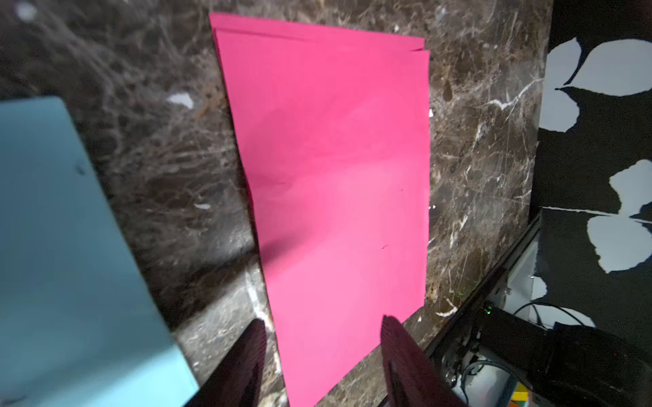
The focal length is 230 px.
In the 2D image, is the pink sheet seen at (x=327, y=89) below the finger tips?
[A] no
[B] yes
[A]
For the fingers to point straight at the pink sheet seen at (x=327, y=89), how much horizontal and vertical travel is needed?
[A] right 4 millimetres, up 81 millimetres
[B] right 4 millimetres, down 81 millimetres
[A]
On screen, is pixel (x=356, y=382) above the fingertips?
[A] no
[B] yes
[A]
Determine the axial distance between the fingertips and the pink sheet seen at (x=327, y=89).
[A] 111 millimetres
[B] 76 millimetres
[B]
